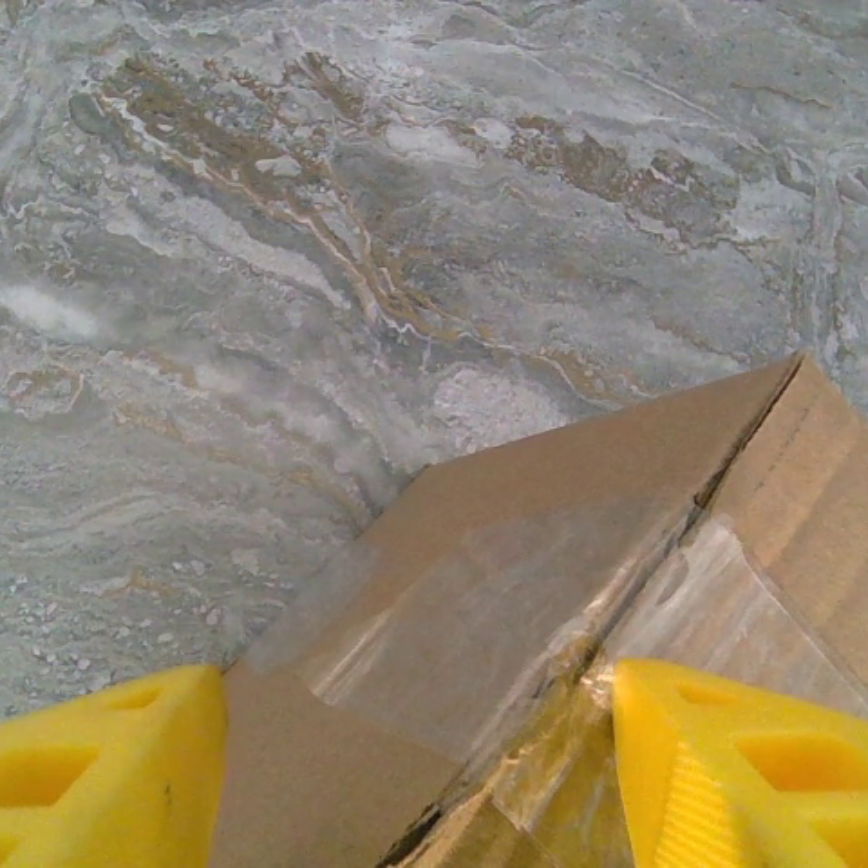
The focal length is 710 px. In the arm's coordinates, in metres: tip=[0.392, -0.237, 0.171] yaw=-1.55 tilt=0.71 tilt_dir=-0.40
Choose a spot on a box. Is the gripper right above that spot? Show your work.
Box: pixel (727, 525)
Where the gripper would land: (256, 624)
Offset right in the picture ~ 0.041 m
Offset up in the picture ~ 0.023 m
Picture right, in the arm's axes = (cos(yaw), sin(yaw)) = (cos(-1.55), sin(-1.55)) = (0.021, -1.000)
Picture up, in the arm's axes = (-sin(yaw), cos(yaw)) = (1.000, 0.021)
Move = offset right * picture right + offset up * picture up = 0.041 * (0.021, -1.000) + 0.023 * (1.000, 0.021) = (0.024, -0.041) m
Goal = tip + move = (0.392, -0.237) + (0.024, -0.041) = (0.416, -0.278) m
Length of the move = sqrt(0.024**2 + (-0.041)**2) = 0.048 m
Lined up (within 0.02 m)? 0.048 >= 0.02, so no
